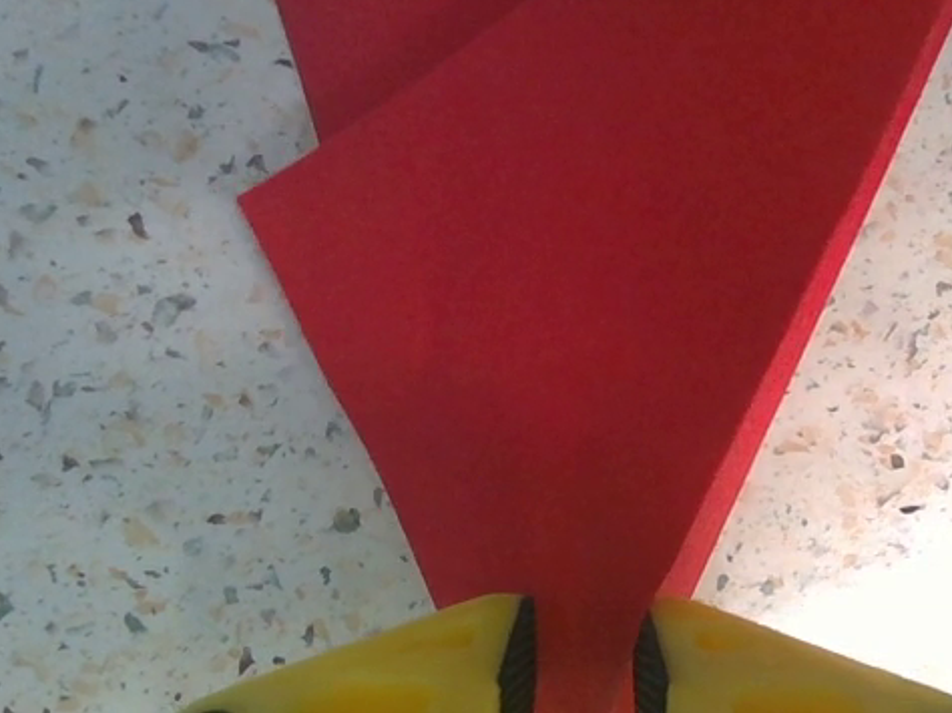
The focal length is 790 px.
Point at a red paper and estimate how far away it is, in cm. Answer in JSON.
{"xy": [559, 266], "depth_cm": 9.9}
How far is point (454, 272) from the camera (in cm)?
10.2
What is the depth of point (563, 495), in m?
0.099
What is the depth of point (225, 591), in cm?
10.4
